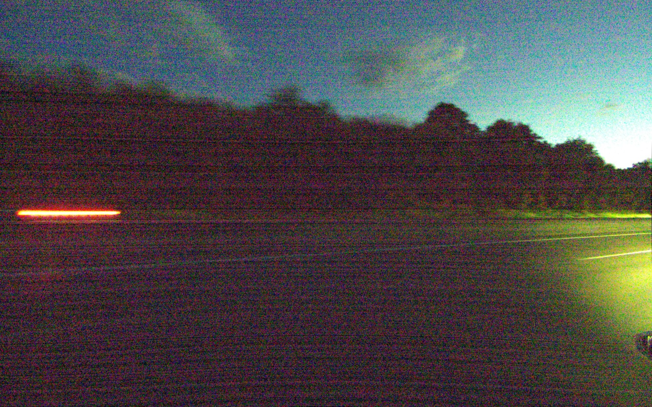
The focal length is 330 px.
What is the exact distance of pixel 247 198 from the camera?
33.9 meters

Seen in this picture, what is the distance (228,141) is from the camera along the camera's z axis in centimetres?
2923

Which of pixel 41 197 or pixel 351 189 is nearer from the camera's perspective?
pixel 41 197

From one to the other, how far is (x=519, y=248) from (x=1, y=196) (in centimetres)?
3293

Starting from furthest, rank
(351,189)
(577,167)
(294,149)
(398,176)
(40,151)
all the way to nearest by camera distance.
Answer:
(577,167)
(398,176)
(351,189)
(294,149)
(40,151)

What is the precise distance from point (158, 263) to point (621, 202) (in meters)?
96.3

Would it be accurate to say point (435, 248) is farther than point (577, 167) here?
No

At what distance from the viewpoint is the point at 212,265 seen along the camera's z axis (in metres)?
7.77

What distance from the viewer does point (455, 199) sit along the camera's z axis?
49.7 metres

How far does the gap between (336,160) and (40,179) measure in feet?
82.5

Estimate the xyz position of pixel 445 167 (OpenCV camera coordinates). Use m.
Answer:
(14.88, -4.69, 42.59)

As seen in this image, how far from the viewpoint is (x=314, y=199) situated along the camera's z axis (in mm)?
37704

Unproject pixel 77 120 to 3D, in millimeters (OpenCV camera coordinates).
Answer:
(-18858, -6164, 25128)

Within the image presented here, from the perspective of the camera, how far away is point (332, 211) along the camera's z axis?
3616 cm

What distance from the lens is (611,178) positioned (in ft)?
221

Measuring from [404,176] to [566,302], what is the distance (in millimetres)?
44628

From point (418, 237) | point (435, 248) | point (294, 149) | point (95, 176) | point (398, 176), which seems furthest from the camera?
point (398, 176)

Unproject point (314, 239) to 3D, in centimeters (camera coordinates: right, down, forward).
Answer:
(-44, 107, 1097)

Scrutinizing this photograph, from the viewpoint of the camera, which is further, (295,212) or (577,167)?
(577,167)

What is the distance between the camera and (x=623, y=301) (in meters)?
5.57

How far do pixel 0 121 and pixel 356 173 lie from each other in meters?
30.9

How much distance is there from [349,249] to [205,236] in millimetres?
4378

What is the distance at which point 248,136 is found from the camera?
105 feet
